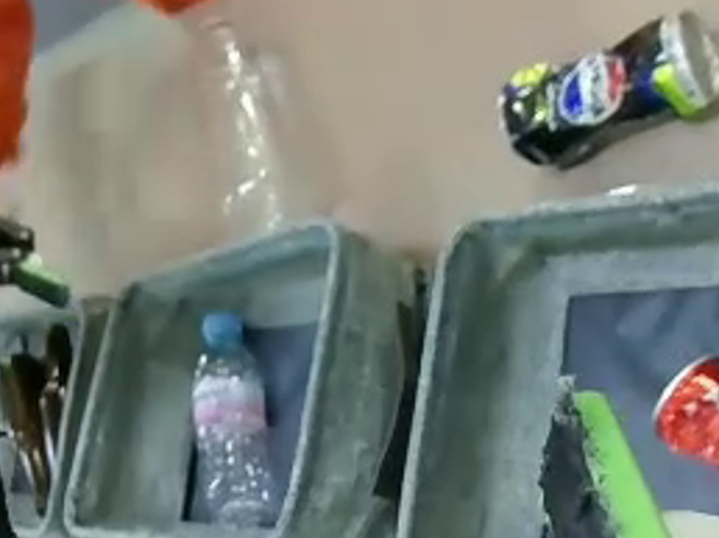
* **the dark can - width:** 5 centimetres
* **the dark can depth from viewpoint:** 58 centimetres
